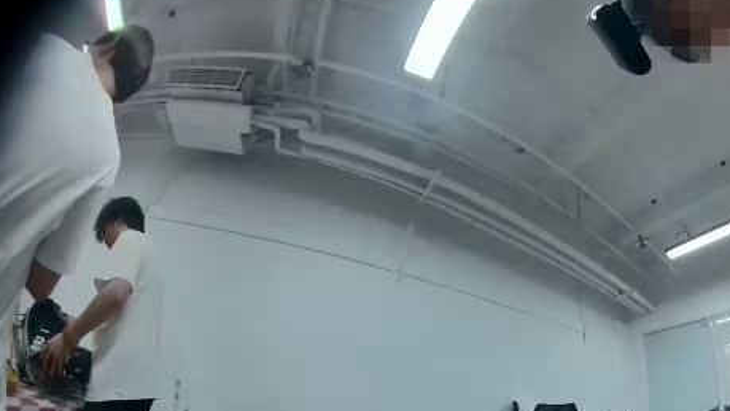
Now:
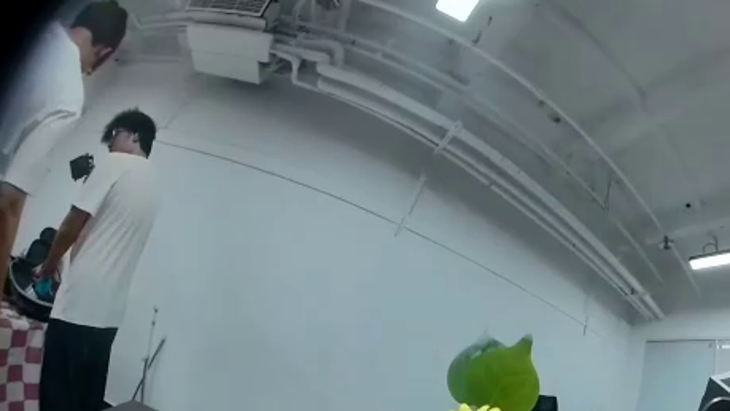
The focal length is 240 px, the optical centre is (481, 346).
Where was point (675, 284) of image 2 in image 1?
[657, 276]
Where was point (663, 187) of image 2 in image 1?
[628, 190]
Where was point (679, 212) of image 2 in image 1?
[647, 210]
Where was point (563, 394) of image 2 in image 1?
[579, 400]
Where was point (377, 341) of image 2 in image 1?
[397, 383]
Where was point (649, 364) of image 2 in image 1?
[650, 355]
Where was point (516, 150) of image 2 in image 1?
[488, 185]
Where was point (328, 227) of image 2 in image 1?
[333, 284]
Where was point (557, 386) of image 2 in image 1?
[572, 394]
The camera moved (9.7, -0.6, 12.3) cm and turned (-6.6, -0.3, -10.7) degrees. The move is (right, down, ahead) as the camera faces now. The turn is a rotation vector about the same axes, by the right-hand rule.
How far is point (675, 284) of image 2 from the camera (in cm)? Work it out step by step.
Same point in image 1: (657, 276)
Lens distortion: too large to triangulate
Depth by eye ≈ 304.3 cm
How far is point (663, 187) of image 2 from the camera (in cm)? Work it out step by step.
Same point in image 1: (628, 190)
Lens distortion: too large to triangulate
Depth by eye ≈ 205.2 cm
